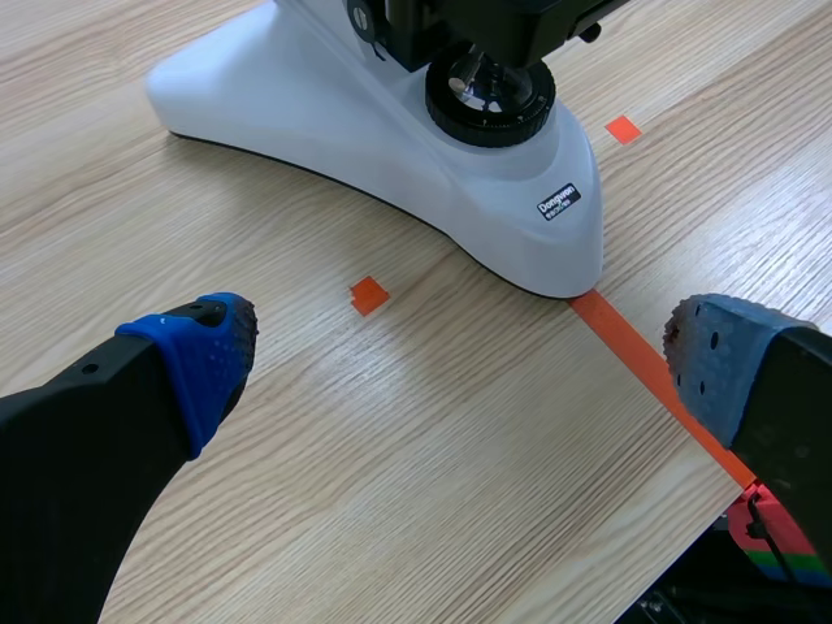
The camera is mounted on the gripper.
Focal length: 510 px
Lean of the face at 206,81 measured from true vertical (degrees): 66°
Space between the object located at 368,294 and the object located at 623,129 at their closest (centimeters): 19.4 cm
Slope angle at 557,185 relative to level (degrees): 21°
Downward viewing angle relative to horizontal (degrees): 66°
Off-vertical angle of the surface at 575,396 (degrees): 90°
